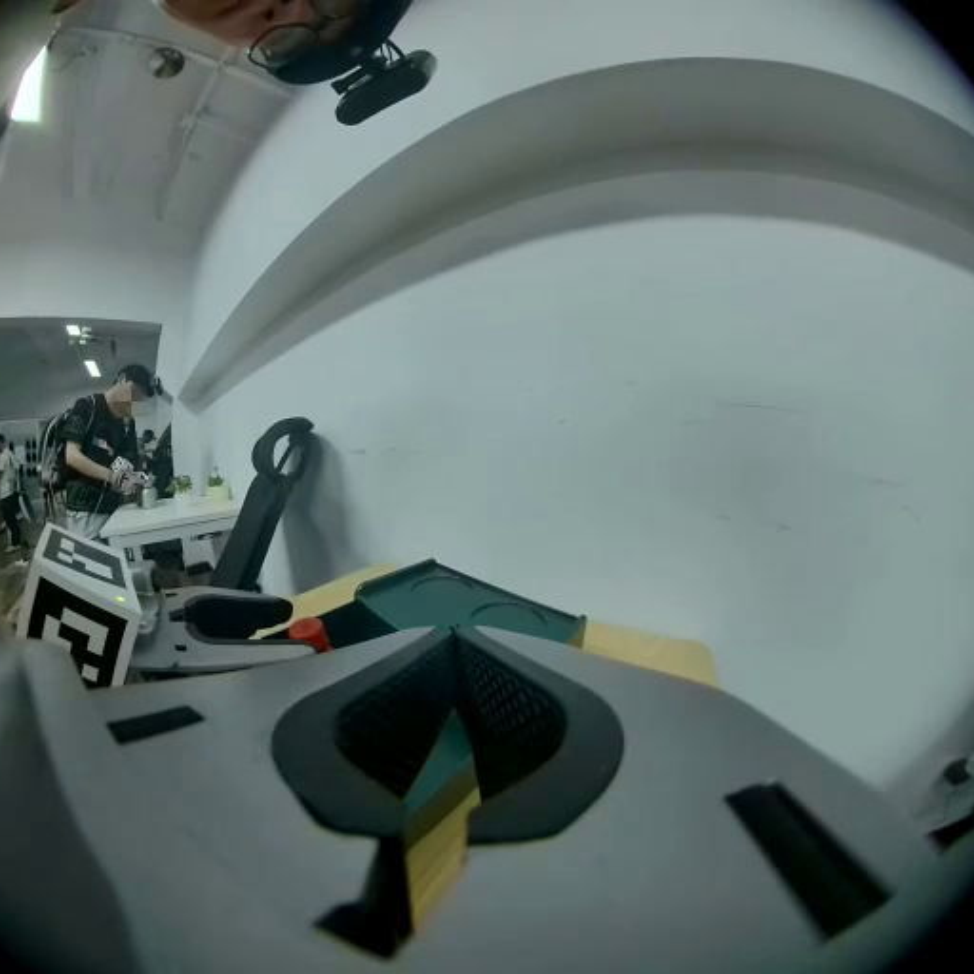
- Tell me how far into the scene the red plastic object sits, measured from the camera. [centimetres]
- ~20.4 cm
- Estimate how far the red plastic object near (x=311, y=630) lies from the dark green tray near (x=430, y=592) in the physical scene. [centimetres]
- ~17.9 cm
